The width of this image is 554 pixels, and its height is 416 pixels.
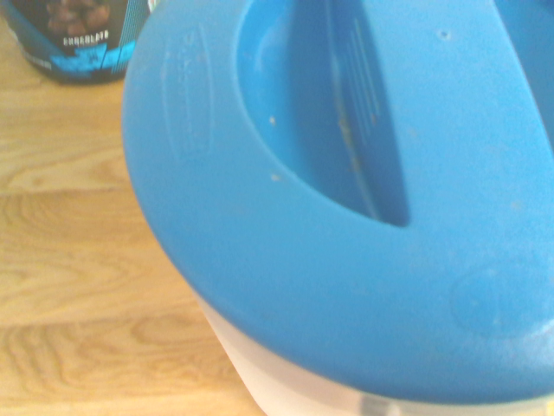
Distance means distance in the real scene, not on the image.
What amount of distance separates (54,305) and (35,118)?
164 mm

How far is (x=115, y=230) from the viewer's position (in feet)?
1.21

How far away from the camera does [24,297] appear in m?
0.34

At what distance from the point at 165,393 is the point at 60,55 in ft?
0.87

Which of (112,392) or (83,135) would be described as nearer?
(112,392)

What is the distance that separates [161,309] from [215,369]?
5.3cm

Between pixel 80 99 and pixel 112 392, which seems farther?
pixel 80 99

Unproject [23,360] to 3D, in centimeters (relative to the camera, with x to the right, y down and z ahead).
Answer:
(-15.4, 9.2, 32.3)

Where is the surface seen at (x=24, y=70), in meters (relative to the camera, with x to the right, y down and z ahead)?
(-0.212, -0.117, 0.446)

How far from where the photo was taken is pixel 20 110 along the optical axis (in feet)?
1.39

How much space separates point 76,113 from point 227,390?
0.25m

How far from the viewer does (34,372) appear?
31.9cm

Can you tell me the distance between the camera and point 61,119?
0.42 metres

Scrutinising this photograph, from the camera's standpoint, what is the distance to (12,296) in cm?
34.3

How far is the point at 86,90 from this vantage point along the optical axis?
1.436 ft

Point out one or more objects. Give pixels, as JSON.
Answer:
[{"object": "blue lid", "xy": [346, 199]}]

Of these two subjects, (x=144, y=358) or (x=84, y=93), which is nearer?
(x=144, y=358)

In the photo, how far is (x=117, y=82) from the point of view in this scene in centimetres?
44.1
